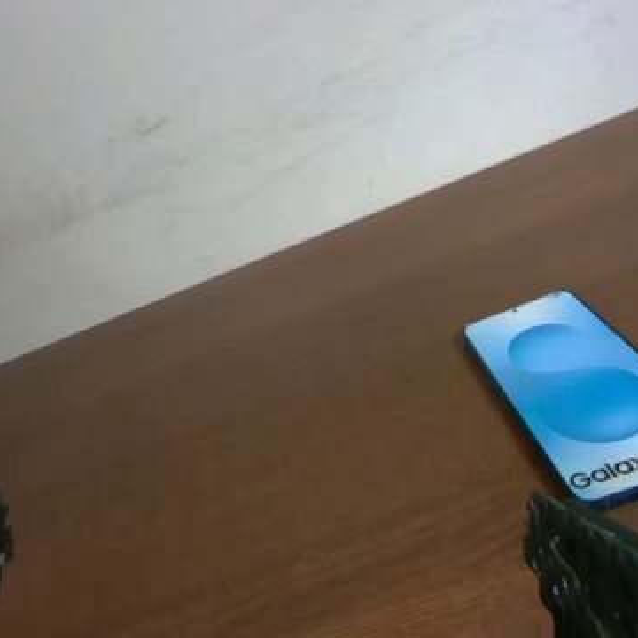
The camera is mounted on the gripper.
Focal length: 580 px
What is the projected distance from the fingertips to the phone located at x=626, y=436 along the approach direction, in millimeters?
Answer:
152
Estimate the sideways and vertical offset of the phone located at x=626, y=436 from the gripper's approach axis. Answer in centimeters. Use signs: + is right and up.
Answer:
(+16.7, -9.9)
